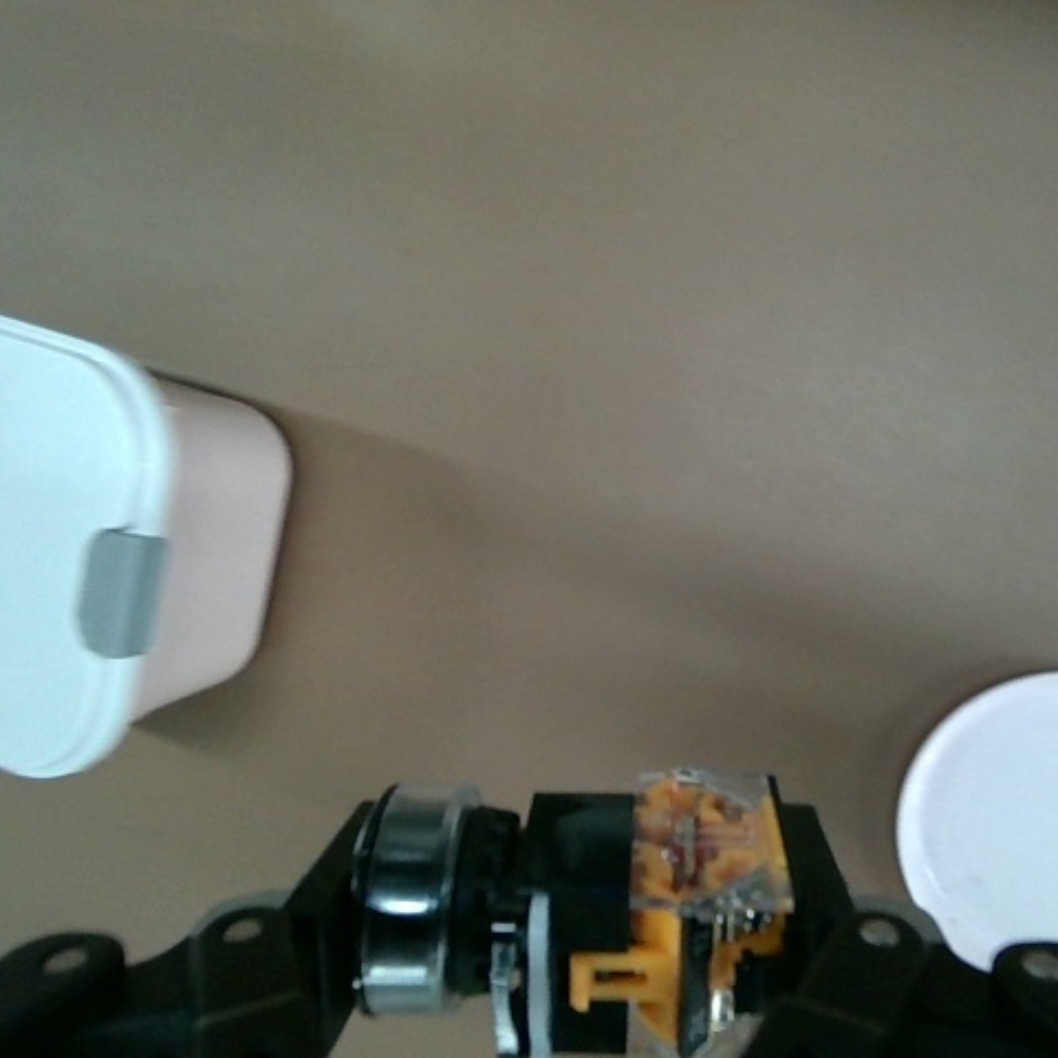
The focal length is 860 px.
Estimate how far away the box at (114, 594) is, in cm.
45.5
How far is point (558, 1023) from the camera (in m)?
0.120
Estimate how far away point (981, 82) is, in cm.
46.4
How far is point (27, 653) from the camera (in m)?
0.450
